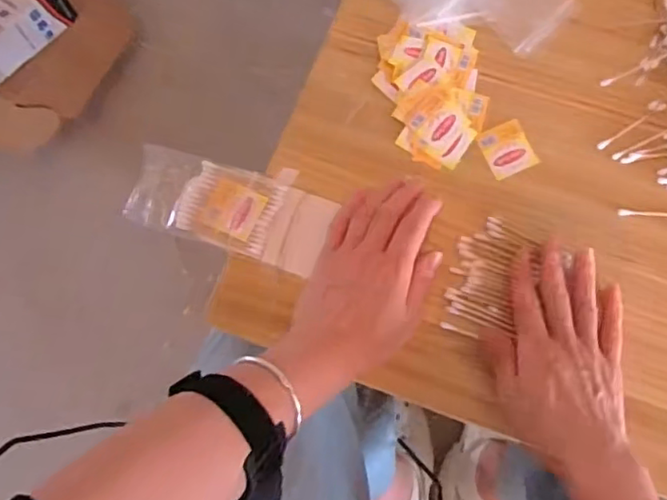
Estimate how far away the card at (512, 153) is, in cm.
51.4
